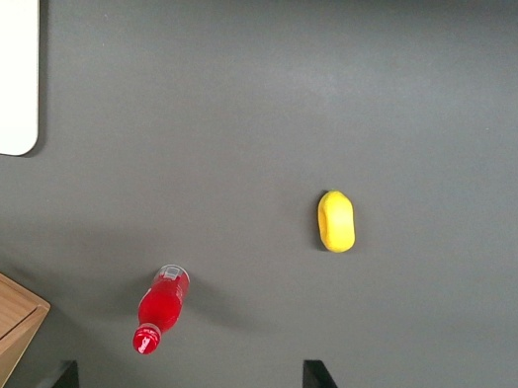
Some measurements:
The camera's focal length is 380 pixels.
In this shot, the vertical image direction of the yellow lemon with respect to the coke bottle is up.
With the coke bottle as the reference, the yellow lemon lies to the right in the picture.
